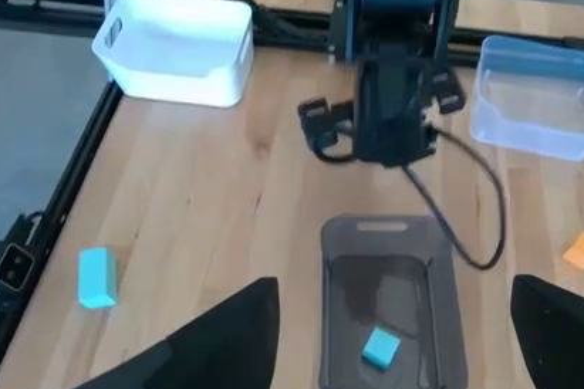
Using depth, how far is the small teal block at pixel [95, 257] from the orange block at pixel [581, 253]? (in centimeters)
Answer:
58.0 cm
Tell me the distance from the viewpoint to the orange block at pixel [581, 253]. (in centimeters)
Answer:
Around 56.6 cm.
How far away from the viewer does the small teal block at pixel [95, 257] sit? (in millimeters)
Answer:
The camera is 526 mm from the small teal block at pixel [95, 257].
